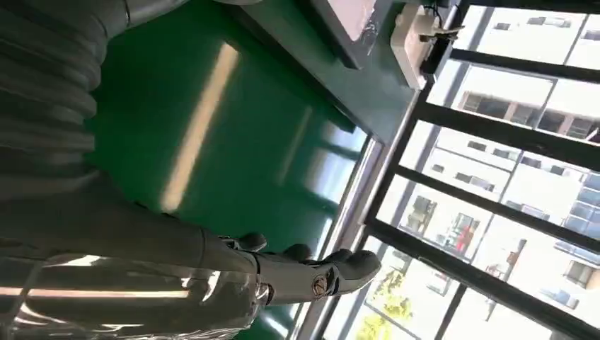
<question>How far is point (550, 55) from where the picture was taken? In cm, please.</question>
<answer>Looks like 231.4 cm.</answer>
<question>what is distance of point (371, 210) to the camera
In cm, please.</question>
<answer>That's 270.4 cm.</answer>
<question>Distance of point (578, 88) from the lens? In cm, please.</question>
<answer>Maybe 223.9 cm.</answer>
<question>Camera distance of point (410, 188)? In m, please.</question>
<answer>About 2.632 m.</answer>
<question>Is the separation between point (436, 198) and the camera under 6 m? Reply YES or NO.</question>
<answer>YES</answer>
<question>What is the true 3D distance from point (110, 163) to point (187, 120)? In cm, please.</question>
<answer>That's roughly 9.4 cm.</answer>
